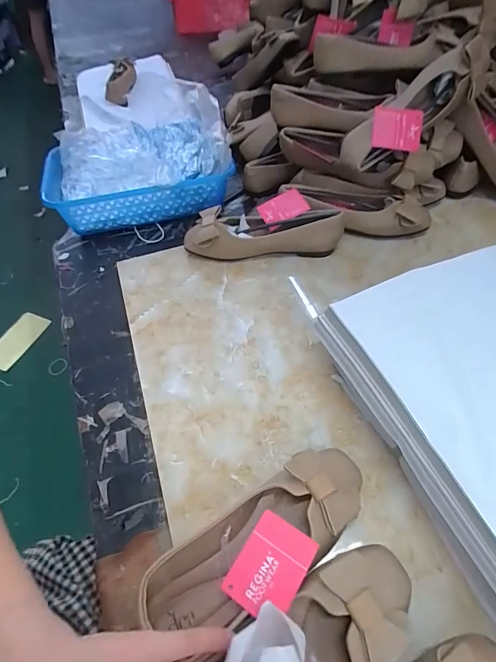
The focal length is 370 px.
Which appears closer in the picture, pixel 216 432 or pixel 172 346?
pixel 216 432

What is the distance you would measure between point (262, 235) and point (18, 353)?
4.212ft

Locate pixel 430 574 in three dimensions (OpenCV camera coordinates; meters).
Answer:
(0.168, 0.225, 0.340)

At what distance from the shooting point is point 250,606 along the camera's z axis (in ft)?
0.977

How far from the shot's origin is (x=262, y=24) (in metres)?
1.101

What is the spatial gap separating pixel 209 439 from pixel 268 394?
0.297 feet

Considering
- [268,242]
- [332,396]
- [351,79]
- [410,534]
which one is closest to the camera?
[410,534]

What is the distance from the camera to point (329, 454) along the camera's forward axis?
1.243 ft

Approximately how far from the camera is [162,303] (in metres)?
0.556

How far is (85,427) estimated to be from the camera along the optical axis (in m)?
0.455

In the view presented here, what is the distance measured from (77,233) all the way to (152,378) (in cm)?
35.7

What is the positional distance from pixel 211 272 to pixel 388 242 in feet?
1.016

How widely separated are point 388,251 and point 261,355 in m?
0.311

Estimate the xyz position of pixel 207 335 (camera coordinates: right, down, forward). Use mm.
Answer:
(-57, 7, 518)

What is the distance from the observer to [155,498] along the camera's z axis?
40.1 centimetres

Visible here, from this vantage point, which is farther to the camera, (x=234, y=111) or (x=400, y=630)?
(x=234, y=111)

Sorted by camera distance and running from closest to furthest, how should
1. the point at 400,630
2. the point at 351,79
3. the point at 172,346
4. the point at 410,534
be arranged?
the point at 400,630 → the point at 410,534 → the point at 172,346 → the point at 351,79

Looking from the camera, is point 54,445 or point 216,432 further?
point 54,445

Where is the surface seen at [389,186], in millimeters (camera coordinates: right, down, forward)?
(246, -251, 642)

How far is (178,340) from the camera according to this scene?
20.17 inches

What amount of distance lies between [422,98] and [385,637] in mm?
665

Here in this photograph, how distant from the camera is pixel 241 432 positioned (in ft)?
1.416

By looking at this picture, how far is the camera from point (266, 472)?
0.404m
